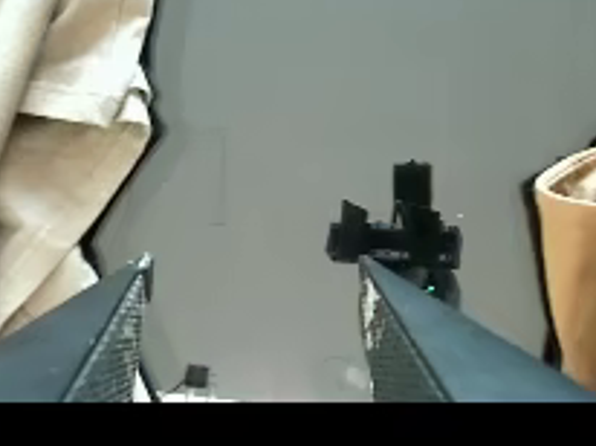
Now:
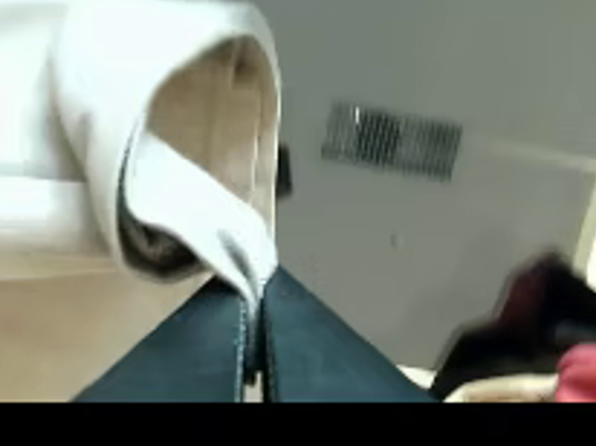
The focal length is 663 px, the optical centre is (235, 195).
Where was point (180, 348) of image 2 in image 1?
on the gripper
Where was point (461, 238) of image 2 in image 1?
[561, 50]
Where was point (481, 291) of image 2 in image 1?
[590, 90]
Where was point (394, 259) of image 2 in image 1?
[505, 74]
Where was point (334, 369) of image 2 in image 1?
on the gripper
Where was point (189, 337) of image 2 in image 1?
on the gripper
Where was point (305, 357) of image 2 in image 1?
on the gripper
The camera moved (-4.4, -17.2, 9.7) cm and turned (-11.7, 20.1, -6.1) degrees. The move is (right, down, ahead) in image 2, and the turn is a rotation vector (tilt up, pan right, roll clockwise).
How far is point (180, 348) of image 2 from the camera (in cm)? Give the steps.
In image 1: it moves with the camera, so can't triangulate
Depth ~ 11.7 cm
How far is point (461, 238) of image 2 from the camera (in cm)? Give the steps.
In image 1: (561, 50)
Lens distortion: small
Without the rotation = (561, 50) rotated by (11.7, -20.1, 6.1) degrees = (336, -55)
Disparity in y = -55 - 238 = -293 px
Pixels from centre = -55 - 195 = -250 px
Depth = (focal length * move down - pixels from centre * move ahead) / disparity = (663 * (-17.2) - (-250) * 9.7) / (-293) = (-11403.6 - (-2425)) / (-293) = -8978.6 / (-293) = 30.6 cm
